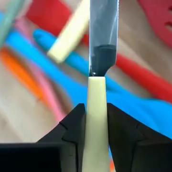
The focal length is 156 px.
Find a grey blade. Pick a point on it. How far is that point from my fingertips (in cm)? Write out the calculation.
Where the fingertips would meet: at (98, 112), depth ~ 10.9 cm
Grey blade: at (102, 24), depth ~ 9.7 cm
Forward = object depth - fingertip depth = 9.7 - 10.9 = -1.2 cm
Right of the fingertips ~ 0.1 cm
Down from the fingertips ~ -5.7 cm
Straight-line distance = sqrt(forward**2 + right**2 + down**2) = sqrt((-1.2)**2 + 0.1**2 + (-5.7)**2) = 5.8 cm
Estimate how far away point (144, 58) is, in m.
0.151
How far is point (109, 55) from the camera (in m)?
0.099
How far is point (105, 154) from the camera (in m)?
0.086
